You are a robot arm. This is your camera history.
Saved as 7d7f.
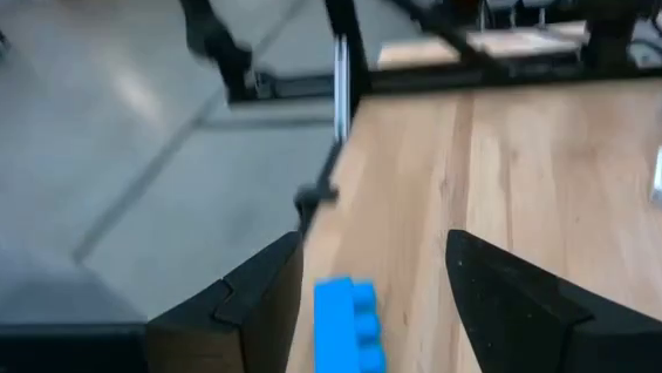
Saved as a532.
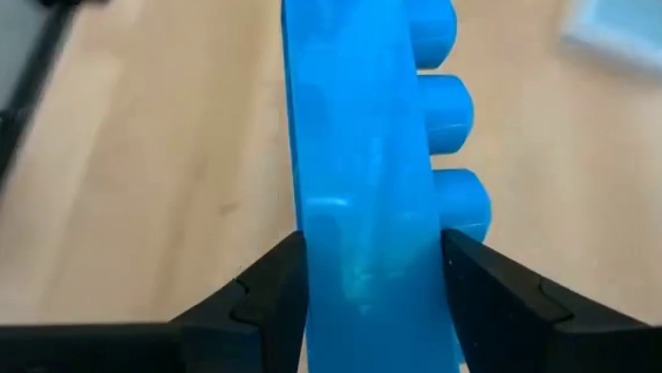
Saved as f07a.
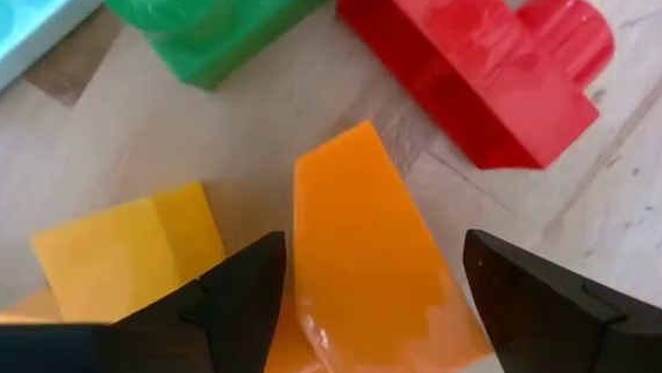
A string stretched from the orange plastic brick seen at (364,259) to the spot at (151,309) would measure 0.04 m.
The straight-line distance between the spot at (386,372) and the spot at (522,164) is 0.06 m.
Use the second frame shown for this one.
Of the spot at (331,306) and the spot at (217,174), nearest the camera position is the spot at (331,306).
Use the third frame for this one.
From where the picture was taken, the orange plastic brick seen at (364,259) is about 0.08 m away.
